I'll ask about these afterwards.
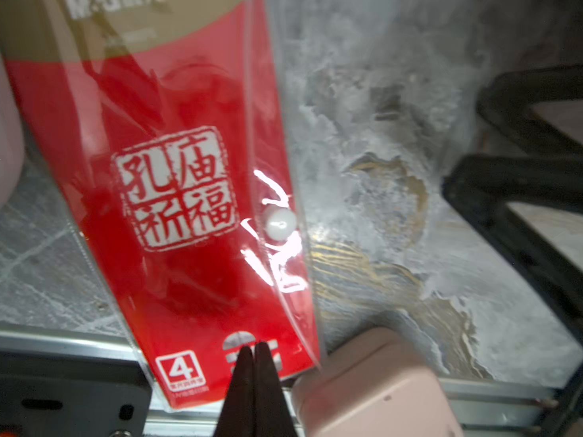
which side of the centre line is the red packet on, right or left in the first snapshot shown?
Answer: left
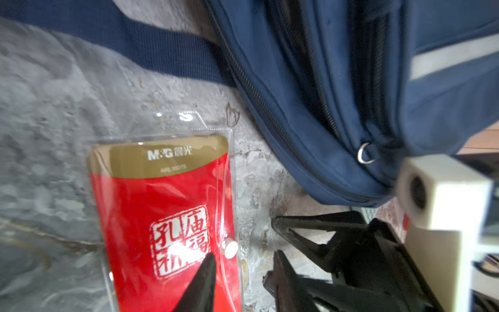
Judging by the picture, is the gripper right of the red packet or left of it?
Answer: right
